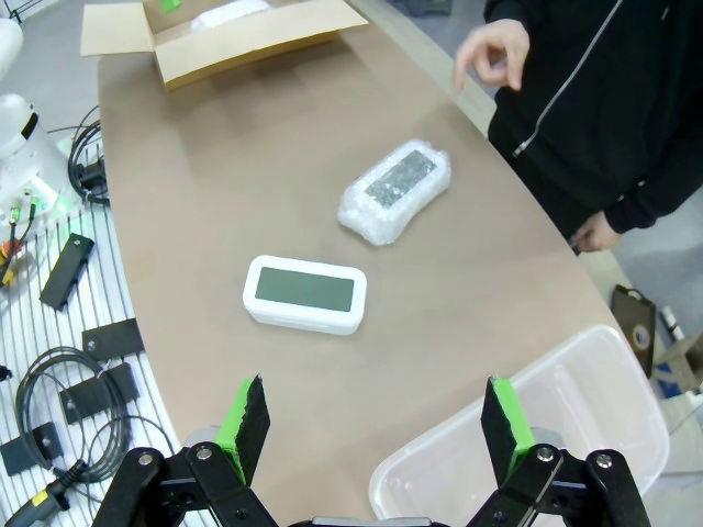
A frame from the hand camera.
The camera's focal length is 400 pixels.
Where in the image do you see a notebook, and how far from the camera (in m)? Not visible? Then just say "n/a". n/a
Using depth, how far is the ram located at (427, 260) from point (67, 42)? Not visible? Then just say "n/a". n/a
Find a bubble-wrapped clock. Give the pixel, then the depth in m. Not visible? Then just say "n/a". (395, 192), 0.500 m
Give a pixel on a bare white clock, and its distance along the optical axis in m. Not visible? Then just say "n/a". (304, 294), 0.440 m
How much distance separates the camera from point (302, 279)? 0.449 m
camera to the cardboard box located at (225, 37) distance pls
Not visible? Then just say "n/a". 0.540 m
